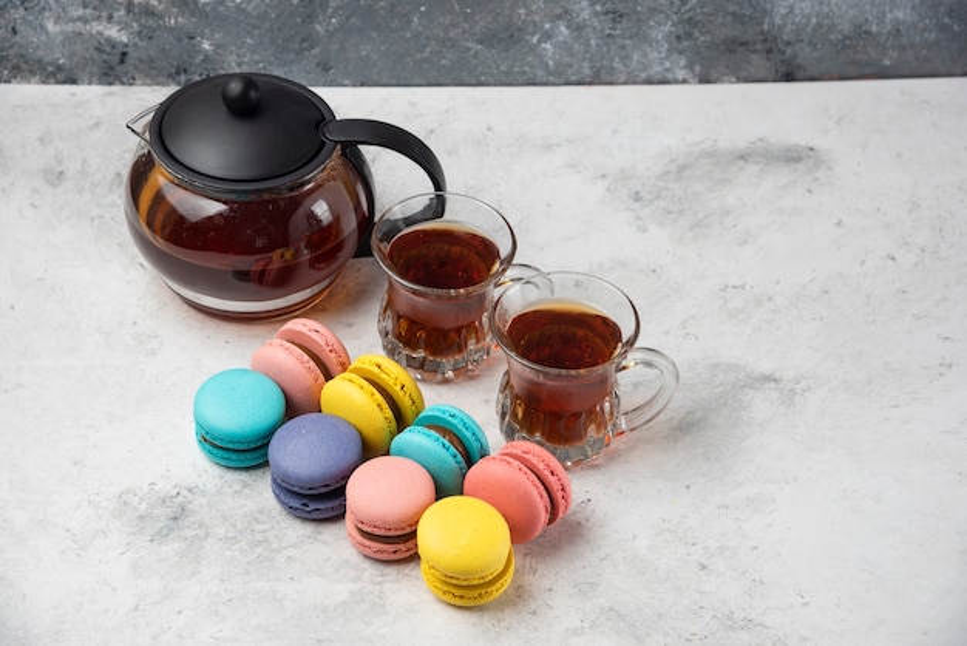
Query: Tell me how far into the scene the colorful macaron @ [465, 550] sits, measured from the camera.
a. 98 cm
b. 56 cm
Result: a
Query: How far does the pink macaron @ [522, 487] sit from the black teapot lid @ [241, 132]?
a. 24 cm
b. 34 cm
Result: a
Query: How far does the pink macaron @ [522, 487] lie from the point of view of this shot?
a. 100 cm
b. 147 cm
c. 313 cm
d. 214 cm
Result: a
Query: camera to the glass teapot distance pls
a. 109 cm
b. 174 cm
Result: a
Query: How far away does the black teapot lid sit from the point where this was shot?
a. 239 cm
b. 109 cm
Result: b
